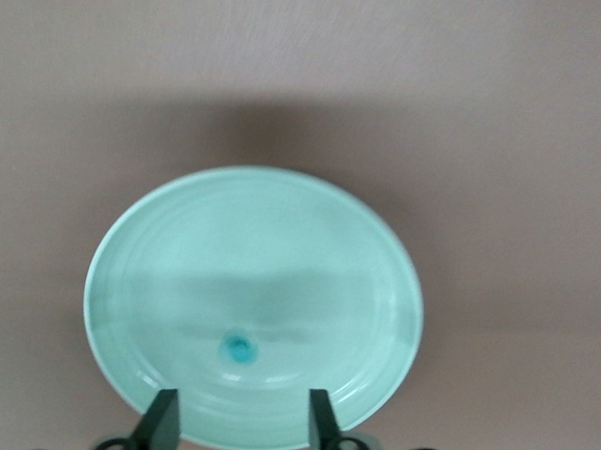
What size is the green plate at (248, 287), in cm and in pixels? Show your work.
Actual size: about 19.5 cm
Edges: (87, 276), (418, 342)
Apparent size = sqrt((418 - 87)^2 + (342 - 276)^2) = 338 px
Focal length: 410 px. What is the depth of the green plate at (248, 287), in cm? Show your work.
Depth = focal length * actual size / apparent size = 410 * 19.5 / 338 = 23.7 cm
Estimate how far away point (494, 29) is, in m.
0.196
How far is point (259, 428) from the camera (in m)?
0.284
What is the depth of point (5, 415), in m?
0.311
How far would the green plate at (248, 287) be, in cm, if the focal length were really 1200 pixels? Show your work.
Depth = focal length * actual size / apparent size = 1200 * 19.5 / 338 = 69.2 cm
